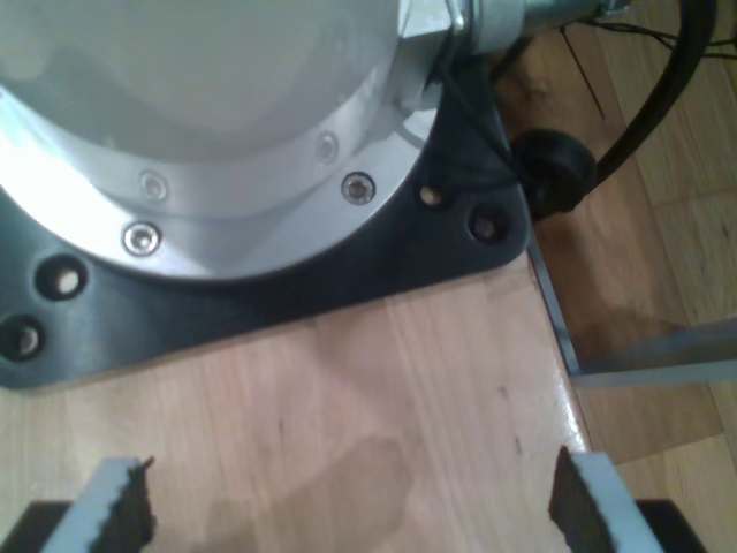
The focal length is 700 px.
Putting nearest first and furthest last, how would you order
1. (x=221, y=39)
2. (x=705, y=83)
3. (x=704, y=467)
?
1. (x=221, y=39)
2. (x=704, y=467)
3. (x=705, y=83)

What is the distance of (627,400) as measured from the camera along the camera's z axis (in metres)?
0.947

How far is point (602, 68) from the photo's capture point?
3.450 feet

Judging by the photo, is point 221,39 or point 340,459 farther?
point 340,459

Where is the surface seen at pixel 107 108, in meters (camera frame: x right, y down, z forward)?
(-0.033, -0.021, 0.088)

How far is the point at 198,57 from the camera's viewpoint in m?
0.079

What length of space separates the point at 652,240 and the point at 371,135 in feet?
3.120

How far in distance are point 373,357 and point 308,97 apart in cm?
10.4

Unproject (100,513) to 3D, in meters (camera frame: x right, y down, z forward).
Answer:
(-0.041, 0.035, 0.108)

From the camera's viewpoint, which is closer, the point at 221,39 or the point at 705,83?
the point at 221,39

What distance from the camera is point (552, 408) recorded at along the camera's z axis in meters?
0.193

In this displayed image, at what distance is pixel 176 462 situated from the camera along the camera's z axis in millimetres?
179

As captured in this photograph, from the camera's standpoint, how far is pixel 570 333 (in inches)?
37.87

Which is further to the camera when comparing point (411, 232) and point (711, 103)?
point (711, 103)

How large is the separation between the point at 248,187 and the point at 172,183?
0.013m

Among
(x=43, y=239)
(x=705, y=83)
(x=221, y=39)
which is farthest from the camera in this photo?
(x=705, y=83)

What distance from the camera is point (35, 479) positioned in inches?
6.88

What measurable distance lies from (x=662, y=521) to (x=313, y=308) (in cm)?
8.8

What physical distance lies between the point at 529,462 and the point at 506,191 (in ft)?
0.243

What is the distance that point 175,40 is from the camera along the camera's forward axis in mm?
75

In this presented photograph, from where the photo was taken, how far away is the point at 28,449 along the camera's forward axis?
17.6cm

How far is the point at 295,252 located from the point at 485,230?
0.195ft

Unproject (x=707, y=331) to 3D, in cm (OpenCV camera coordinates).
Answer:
(39.9, 5.8, 83.7)
